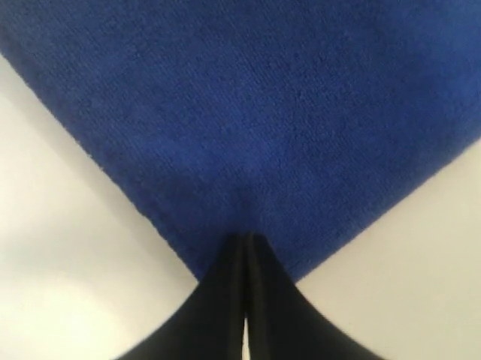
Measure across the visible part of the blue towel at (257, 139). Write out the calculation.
Physical span: about 13.9 cm
Endpoints: (77, 139), (475, 139)
Span in pixels = 475 - 77 = 398 px
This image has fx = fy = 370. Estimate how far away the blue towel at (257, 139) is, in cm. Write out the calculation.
Depth = focal length * physical span / span in pixels = 370 * 13.9 / 398 = 12.9 cm
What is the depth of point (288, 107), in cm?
12.3
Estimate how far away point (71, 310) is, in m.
0.126
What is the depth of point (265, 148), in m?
0.122
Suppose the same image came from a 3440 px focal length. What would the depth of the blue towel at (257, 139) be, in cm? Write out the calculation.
Depth = focal length * physical span / span in pixels = 3440 * 13.9 / 398 = 120.1 cm
